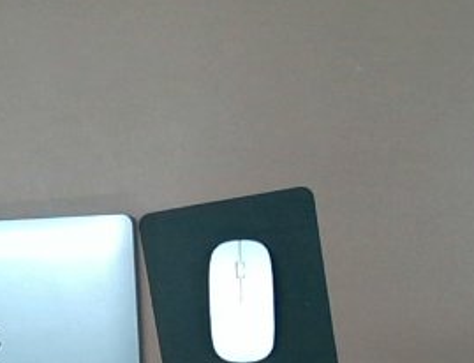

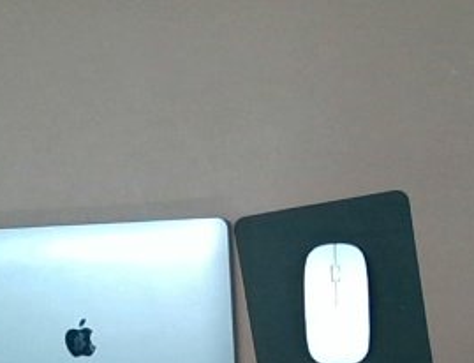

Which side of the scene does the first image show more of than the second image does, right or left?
right
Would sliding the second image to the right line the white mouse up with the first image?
no
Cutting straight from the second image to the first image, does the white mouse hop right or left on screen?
left
